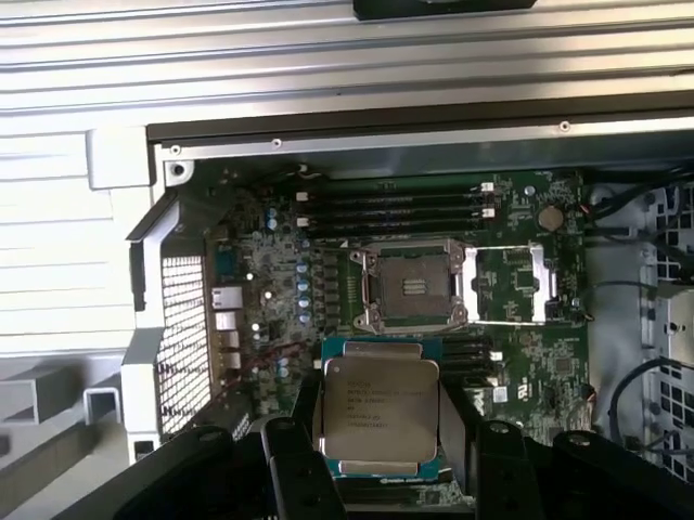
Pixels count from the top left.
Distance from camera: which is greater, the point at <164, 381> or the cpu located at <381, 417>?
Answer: point at <164, 381>
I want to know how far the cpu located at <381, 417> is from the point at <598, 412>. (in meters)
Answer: 0.309
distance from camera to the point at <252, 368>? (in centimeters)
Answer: 36.3
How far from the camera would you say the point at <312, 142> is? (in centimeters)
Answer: 20.8
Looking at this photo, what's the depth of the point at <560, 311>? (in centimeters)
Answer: 35.7
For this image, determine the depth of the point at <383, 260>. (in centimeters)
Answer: 35.6
